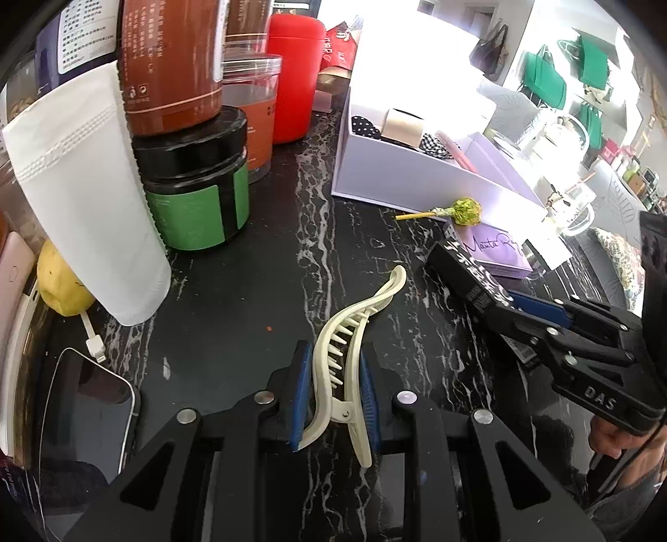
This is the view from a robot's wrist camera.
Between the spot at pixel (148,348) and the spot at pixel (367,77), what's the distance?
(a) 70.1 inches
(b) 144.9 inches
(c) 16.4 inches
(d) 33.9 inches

c

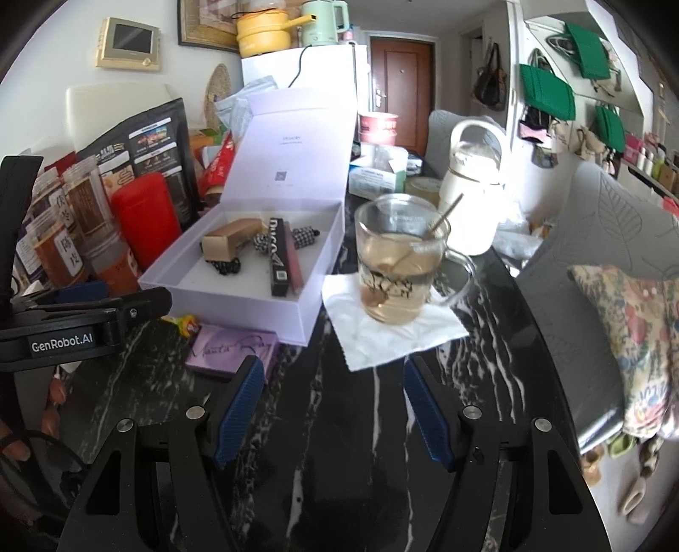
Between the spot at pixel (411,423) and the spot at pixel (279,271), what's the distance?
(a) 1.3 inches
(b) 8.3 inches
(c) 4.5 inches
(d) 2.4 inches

b

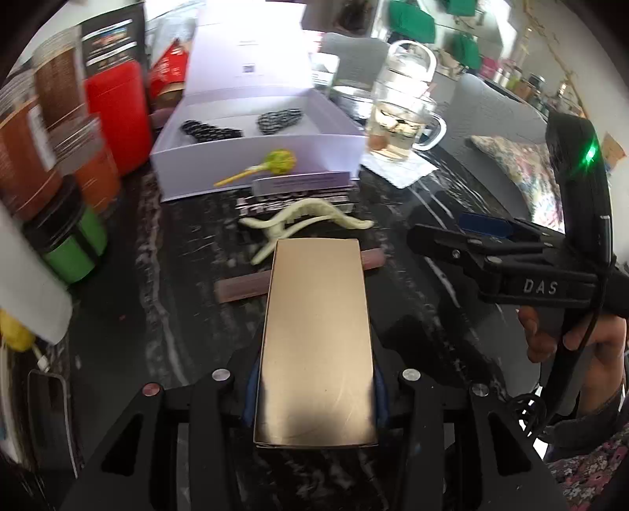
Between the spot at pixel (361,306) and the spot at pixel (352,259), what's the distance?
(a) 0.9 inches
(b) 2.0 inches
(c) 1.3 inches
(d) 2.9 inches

a

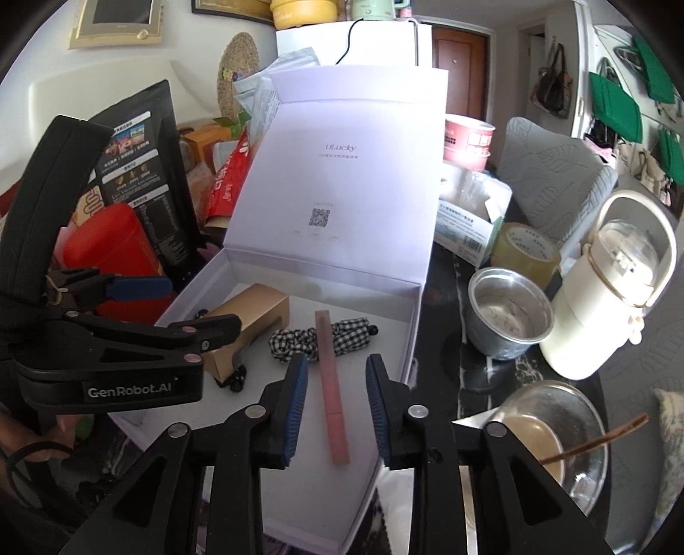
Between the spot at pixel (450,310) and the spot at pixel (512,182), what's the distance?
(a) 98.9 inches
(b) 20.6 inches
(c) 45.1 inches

b

